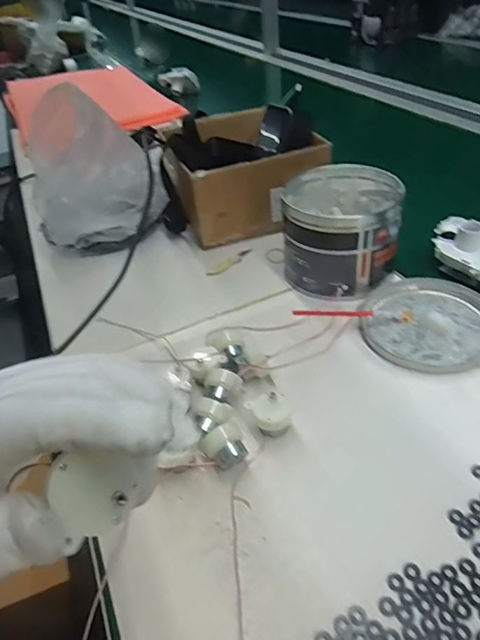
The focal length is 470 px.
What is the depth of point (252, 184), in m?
0.634
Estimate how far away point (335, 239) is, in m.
0.490
